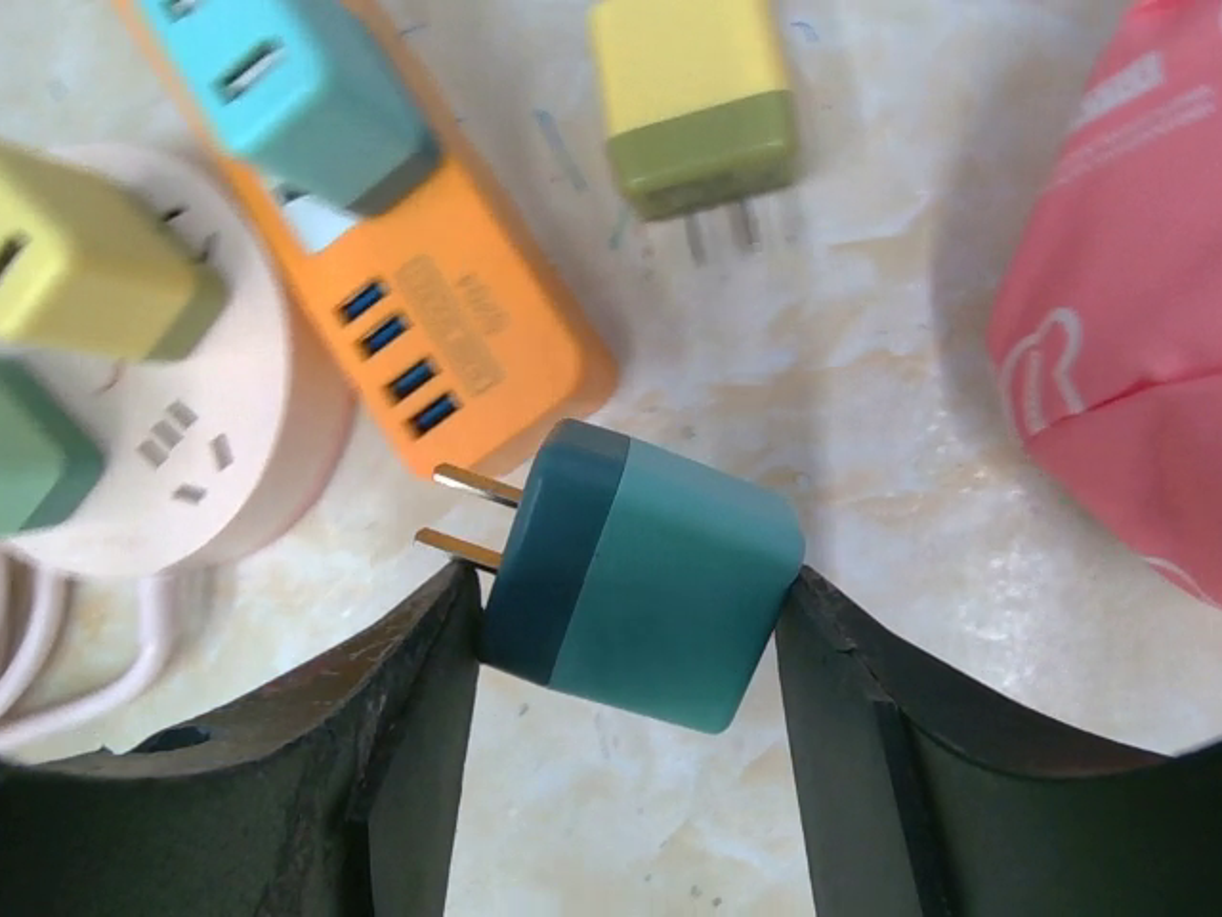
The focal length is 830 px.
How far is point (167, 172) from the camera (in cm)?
19.6
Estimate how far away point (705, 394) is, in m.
0.204
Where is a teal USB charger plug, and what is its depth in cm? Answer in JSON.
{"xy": [308, 106], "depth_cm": 14.0}
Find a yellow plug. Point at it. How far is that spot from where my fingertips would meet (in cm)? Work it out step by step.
Where the fingertips would meet: at (638, 578), depth ≈ 14.9 cm
Yellow plug: at (703, 142), depth ≈ 17.6 cm
Forward = object depth - fingertip depth = 17.6 - 14.9 = 2.7 cm
Right of the fingertips ≈ 1.3 cm
Down from the fingertips ≈ -8.9 cm
Straight-line distance = sqrt(forward^2 + right^2 + down^2) = sqrt(2.7^2 + 1.3^2 + (-8.9)^2) = 9.4 cm
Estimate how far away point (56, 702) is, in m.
0.242
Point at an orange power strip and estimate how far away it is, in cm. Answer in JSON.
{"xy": [432, 277], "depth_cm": 18.3}
